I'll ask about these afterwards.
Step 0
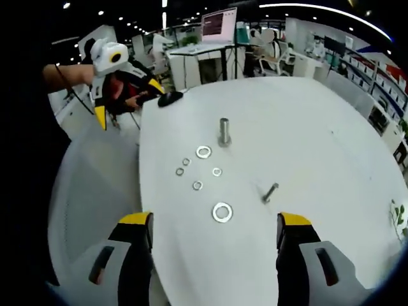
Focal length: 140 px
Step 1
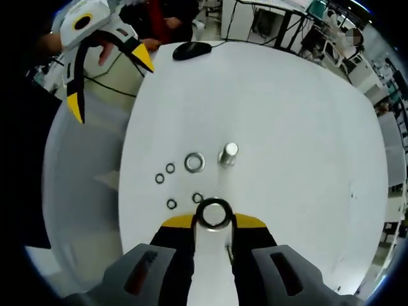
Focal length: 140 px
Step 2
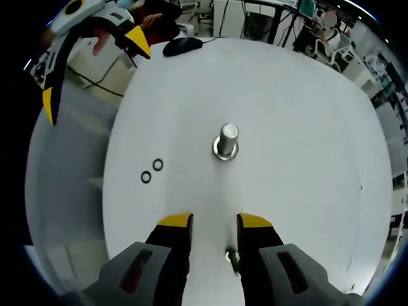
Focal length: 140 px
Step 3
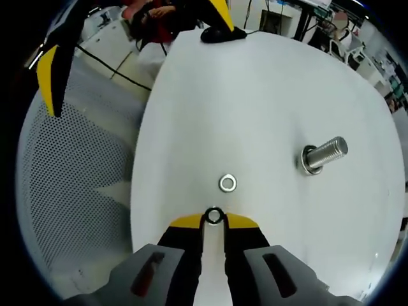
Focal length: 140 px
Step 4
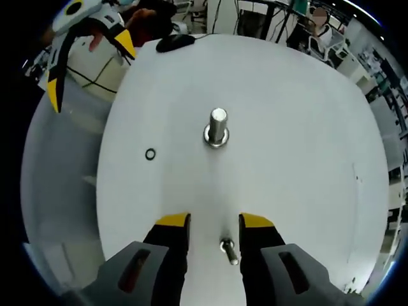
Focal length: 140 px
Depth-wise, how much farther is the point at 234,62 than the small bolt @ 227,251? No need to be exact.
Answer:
5 inches
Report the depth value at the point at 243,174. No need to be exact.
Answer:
7 inches
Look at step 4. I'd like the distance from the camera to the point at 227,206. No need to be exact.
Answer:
7 inches
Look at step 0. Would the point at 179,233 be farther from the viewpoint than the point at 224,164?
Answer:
No
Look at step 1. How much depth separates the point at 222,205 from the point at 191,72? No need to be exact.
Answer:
6 inches
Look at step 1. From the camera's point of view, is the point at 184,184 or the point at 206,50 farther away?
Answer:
The point at 206,50
